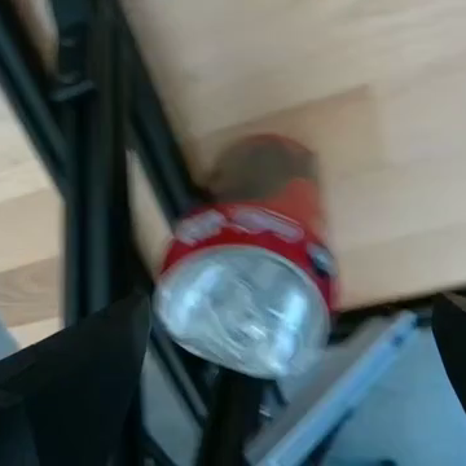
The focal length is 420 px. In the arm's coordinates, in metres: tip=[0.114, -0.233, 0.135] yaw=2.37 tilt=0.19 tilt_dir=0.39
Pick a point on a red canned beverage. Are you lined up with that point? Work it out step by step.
Red canned beverage: at (246, 293)
Where the gripper would land: (287, 247)
Offset right in the image ≈ -0.013 m
Offset up in the image ≈ -0.014 m
Image right, in the arm's axes = (cos(yaw), sin(yaw)) = (cos(2.37), sin(2.37)) = (-0.717, 0.697)
Image up, in the arm's axes = (-sin(yaw), cos(yaw)) = (-0.697, -0.717)
Move = offset right · image right + offset up · image up = -0.013 · (-0.717, 0.697) + (-0.014) · (-0.697, -0.717) = (0.019, 0.001) m
Target = tip + move = (0.114, -0.233) + (0.019, 0.001) = (0.133, -0.232) m
Length of the move = √(0.019² + 0.001²) = 0.019 m
Lined up (within 0.02 m)? 0.019 < 0.02, so yes
